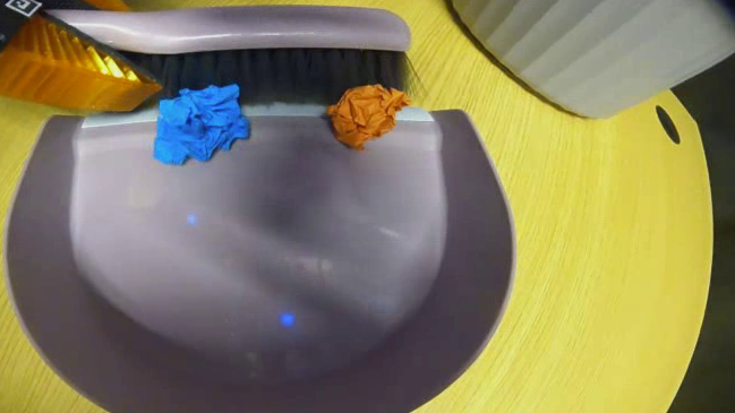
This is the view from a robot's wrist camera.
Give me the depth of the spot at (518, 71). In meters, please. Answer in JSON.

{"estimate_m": 0.251}

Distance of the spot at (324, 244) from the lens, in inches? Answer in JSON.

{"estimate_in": 6.9}

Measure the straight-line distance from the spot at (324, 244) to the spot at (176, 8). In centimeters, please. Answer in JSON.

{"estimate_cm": 23.1}

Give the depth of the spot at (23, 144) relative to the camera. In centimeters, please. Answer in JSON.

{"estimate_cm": 14.9}

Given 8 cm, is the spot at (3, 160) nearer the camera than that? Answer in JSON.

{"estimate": false}

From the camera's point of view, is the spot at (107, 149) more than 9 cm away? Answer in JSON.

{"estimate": true}

